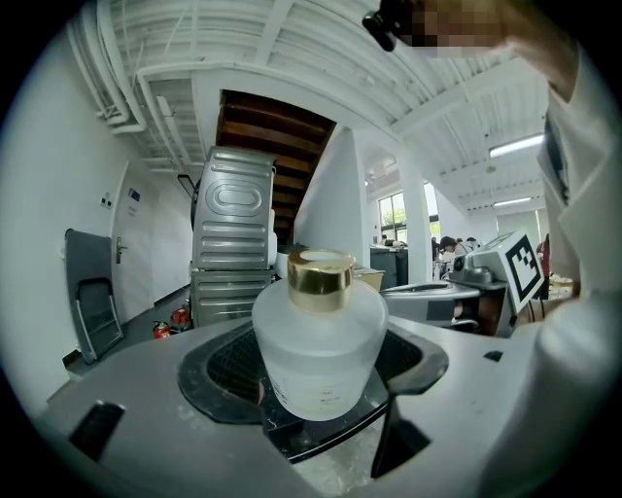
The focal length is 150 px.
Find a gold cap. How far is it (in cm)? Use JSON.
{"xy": [321, 277], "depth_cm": 6.2}
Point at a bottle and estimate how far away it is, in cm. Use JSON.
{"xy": [318, 322], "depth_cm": 6.3}
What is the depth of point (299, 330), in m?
0.06
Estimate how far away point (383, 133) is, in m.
1.33
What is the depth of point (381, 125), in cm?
125.1
